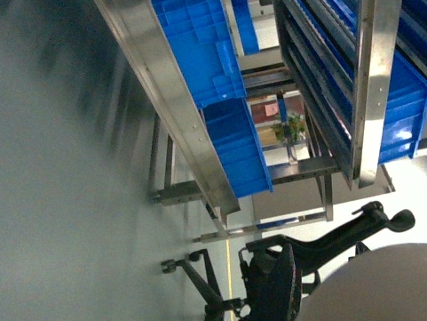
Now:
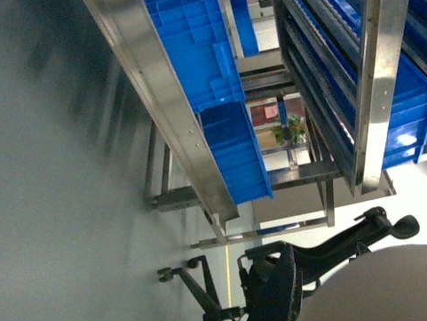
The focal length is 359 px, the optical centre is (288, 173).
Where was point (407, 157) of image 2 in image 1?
[403, 152]
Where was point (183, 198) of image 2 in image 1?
[186, 192]
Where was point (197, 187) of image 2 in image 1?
[200, 180]
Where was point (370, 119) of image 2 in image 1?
[366, 115]
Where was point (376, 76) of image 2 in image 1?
[372, 74]
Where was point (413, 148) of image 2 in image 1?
[408, 144]
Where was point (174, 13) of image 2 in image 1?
[178, 14]
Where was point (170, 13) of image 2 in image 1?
[176, 14]
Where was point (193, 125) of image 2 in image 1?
[197, 121]
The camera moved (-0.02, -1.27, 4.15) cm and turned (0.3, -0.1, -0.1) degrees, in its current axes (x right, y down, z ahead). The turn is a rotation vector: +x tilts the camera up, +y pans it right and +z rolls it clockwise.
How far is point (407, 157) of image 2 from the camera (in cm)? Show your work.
Same point in image 1: (403, 152)
Lens distortion: small
Corrected for the turn = (403, 152) rotated by (-0.3, 0.1, 0.1) degrees = (404, 154)
Shift in x = 404 − 407 = -3 px, too small to triangulate
Depth ≈ 133.4 cm
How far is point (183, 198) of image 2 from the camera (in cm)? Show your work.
Same point in image 1: (186, 192)
Lens distortion: small
Corrected for the turn = (186, 192) rotated by (-0.3, 0.1, 0.1) degrees = (187, 194)
Shift in x = 187 − 183 = 4 px, too small to triangulate
Depth ≈ 147.8 cm
